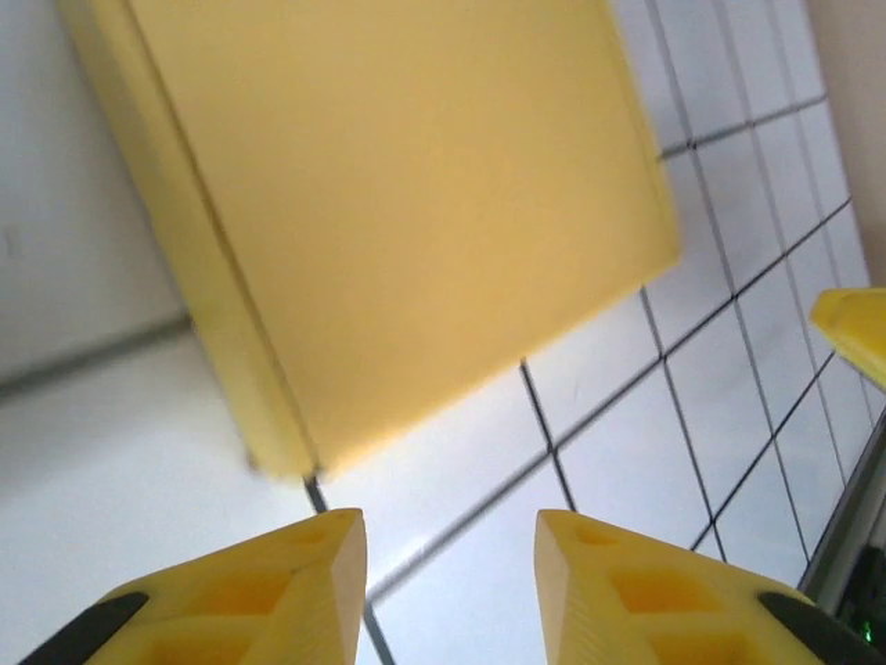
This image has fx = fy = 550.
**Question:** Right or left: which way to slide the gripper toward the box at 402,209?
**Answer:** left

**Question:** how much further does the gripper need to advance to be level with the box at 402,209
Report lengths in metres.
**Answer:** 0.087 m

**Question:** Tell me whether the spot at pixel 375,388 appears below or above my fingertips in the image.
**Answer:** above

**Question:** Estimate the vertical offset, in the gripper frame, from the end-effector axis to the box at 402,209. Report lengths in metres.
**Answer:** up: 0.035 m

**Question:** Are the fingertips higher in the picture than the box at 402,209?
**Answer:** no

